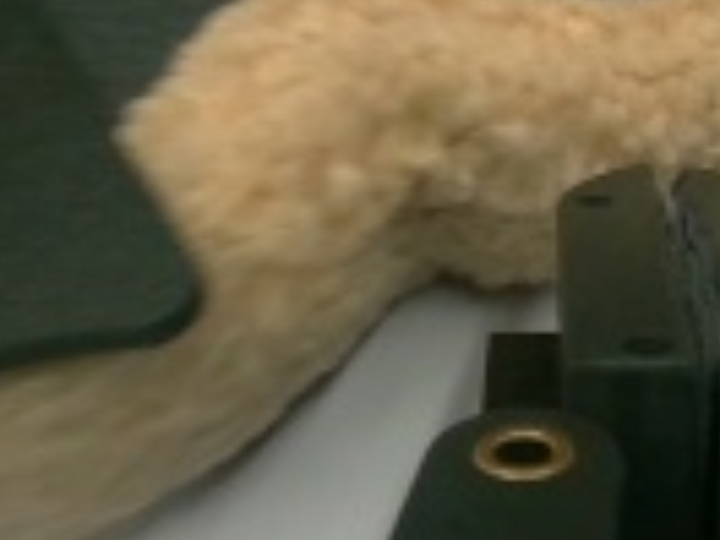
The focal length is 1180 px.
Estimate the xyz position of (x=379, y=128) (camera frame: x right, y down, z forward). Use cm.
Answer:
(0.2, -1.1, 9.5)

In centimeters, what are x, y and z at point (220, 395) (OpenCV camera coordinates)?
(-1.0, 1.0, 9.6)

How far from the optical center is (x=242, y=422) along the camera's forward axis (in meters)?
0.102

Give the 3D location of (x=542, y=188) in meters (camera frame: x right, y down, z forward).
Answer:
(0.015, -0.007, 0.098)

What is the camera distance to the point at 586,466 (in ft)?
0.224

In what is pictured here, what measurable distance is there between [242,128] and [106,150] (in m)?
0.011

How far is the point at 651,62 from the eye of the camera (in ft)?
0.306

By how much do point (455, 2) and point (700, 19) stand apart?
0.066ft

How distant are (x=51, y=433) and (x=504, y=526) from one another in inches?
1.76

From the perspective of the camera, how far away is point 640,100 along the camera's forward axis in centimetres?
9.4

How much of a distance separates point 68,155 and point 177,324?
0.059 feet

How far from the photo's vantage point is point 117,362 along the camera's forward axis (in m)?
0.091

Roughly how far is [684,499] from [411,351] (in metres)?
0.045

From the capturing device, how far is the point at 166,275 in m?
0.089

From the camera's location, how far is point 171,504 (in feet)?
0.394

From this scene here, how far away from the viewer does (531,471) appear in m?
0.069

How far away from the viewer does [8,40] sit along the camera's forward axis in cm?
10.4
